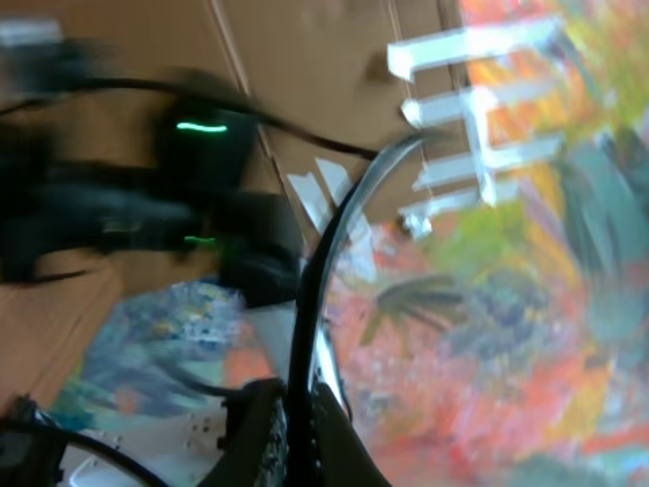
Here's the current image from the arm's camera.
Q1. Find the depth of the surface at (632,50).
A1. 87.6 centimetres.

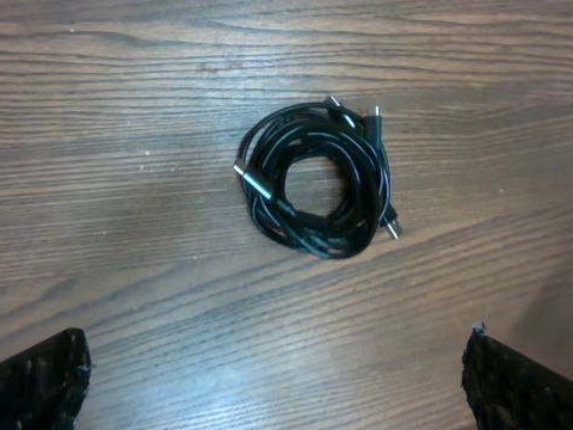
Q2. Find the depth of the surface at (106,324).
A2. 27.3 centimetres.

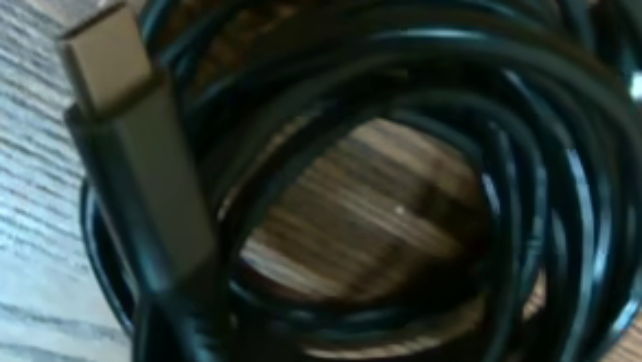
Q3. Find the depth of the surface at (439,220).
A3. 15.1 centimetres.

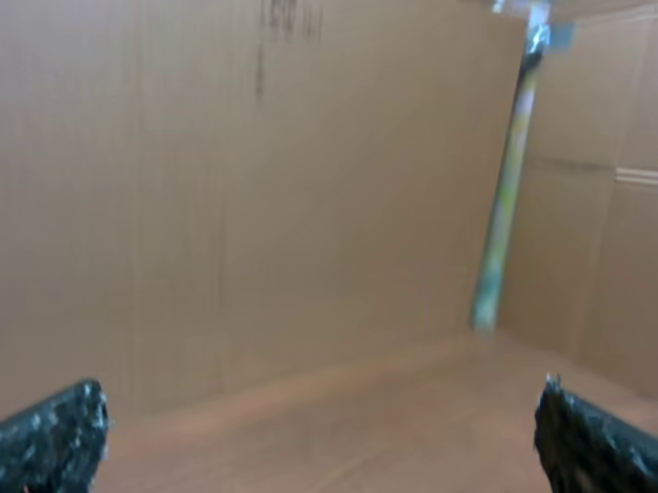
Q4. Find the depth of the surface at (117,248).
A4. 63.4 centimetres.

